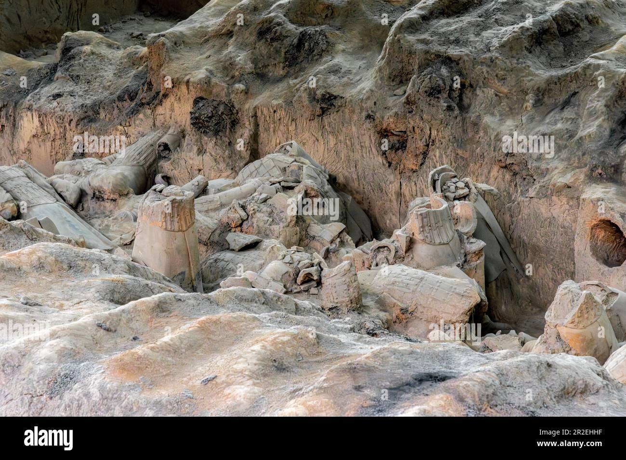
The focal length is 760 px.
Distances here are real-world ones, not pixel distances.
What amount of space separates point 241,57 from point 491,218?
4950 mm

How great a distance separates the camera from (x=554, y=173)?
8.32m

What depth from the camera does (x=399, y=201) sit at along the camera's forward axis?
10148 mm

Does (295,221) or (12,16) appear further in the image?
(12,16)

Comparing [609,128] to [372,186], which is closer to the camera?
[609,128]

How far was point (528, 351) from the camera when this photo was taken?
5727 mm

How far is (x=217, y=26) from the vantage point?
12094mm

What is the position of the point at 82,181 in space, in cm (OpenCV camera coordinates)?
(-294, -62, 973)

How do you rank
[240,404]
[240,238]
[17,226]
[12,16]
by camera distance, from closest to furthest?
[240,404], [17,226], [240,238], [12,16]

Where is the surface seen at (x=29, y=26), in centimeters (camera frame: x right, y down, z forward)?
(-624, -449, 1680)

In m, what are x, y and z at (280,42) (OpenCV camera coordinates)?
(-0.49, -2.80, 11.41)

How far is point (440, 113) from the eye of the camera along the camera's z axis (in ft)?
31.3

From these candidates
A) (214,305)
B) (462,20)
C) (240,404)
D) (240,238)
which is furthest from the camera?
(462,20)

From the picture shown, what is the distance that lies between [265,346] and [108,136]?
9.99 metres

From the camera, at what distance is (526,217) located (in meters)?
8.62

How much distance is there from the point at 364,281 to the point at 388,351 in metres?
4.02

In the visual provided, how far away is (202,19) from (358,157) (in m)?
4.13

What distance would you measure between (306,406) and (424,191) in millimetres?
7644

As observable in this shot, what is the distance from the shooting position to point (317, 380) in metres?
2.56

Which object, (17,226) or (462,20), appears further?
(462,20)

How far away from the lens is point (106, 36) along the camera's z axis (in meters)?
16.9

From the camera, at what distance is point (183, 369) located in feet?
8.93

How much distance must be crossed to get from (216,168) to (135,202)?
200 centimetres
